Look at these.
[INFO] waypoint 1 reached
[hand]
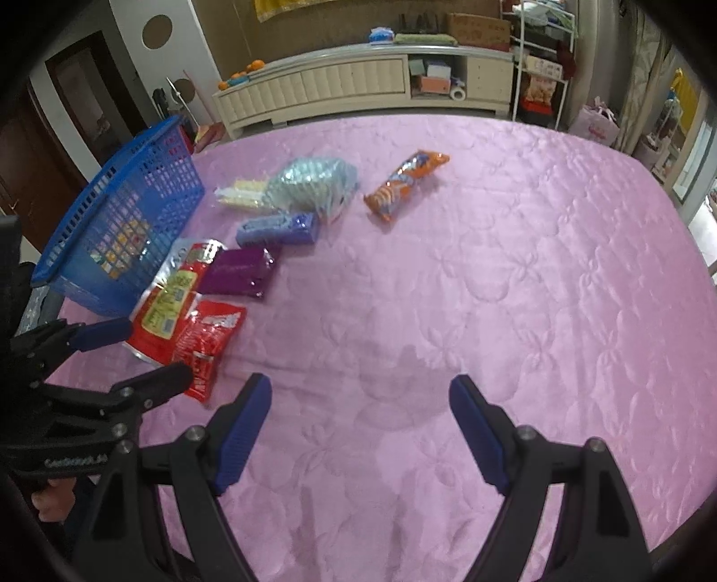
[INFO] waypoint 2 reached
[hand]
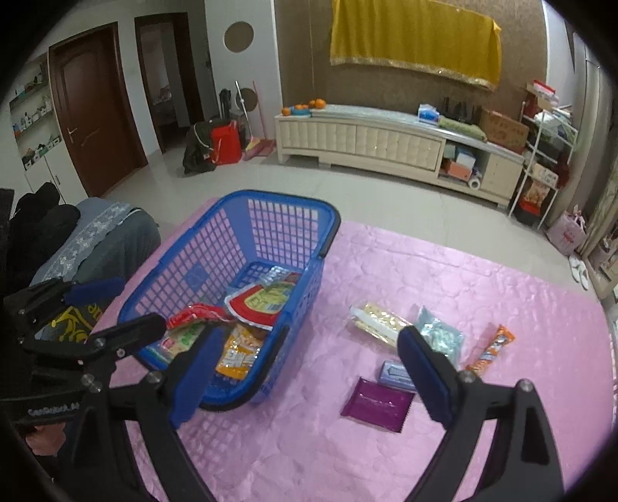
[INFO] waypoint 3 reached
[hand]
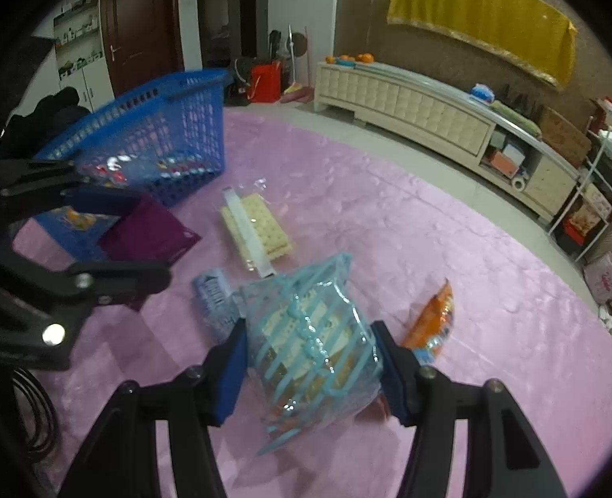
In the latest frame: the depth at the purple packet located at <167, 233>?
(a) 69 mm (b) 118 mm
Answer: (b) 118 mm
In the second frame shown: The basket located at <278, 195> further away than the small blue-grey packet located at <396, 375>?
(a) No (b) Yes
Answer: (b) Yes
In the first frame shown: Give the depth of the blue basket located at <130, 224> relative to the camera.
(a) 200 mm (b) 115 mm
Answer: (a) 200 mm
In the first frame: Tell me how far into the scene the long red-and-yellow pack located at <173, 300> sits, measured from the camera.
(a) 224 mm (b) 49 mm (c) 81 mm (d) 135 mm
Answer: (a) 224 mm
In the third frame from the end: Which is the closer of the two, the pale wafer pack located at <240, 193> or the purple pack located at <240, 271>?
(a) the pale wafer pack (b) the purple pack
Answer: (b) the purple pack
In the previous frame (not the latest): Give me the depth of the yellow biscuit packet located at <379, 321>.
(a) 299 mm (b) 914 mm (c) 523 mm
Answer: (a) 299 mm
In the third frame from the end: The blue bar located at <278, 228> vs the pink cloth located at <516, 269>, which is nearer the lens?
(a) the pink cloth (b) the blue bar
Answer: (a) the pink cloth
